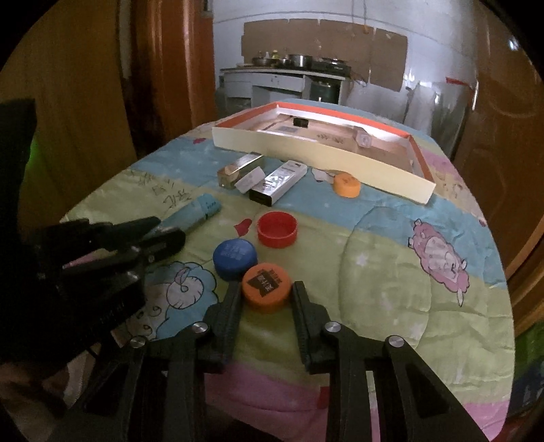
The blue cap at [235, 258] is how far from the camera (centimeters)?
13.2cm
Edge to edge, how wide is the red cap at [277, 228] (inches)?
1.2in
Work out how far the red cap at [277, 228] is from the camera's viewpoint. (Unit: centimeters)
16.2cm
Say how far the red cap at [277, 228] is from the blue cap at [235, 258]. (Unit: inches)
1.8in
